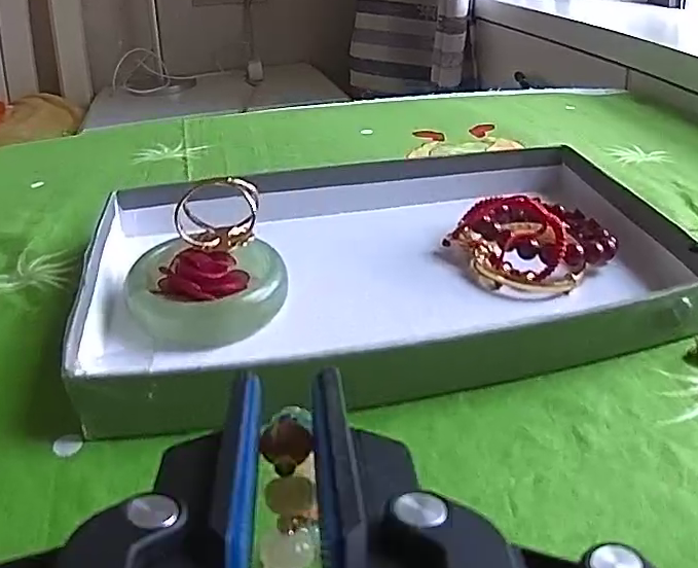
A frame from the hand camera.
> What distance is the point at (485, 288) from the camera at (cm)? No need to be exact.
The distance between the lens and the point at (485, 288) is 31 centimeters.
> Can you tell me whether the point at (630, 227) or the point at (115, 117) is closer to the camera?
Of the point at (630, 227) and the point at (115, 117), the lower depth value goes to the point at (630, 227).
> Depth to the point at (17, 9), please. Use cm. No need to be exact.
The camera sees the point at (17, 9) at a depth of 120 centimeters.
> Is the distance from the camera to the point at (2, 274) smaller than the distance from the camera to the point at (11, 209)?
yes
